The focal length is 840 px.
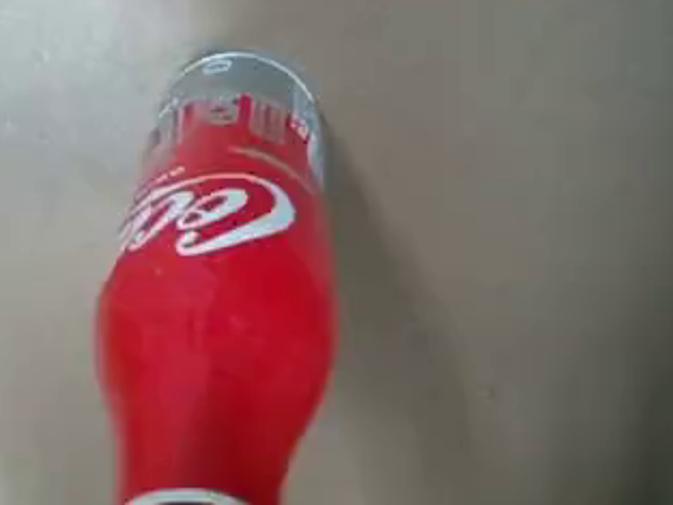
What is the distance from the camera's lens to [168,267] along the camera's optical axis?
0.519 ft

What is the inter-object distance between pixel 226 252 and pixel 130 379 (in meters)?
0.032

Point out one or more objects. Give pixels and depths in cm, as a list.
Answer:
- bottle [216, 316]: 14.9 cm

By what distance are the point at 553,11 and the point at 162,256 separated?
0.150 m

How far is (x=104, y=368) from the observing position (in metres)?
0.157

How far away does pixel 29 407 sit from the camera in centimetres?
32.5

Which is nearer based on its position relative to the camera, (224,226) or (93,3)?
(224,226)

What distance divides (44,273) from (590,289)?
0.637 feet

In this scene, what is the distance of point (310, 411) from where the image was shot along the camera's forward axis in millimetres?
162

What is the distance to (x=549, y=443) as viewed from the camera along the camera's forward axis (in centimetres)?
34.3

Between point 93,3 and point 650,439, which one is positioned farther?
point 650,439

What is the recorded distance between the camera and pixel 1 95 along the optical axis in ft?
0.845

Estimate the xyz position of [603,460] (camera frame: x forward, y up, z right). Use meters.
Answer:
(0.349, -0.086, 0.109)

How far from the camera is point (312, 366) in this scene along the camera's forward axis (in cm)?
16.2

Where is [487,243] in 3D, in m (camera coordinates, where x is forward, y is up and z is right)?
(0.293, 0.002, 0.050)

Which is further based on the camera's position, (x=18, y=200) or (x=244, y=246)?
(x=18, y=200)

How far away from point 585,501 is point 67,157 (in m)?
0.256

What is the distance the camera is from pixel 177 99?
23.6 centimetres
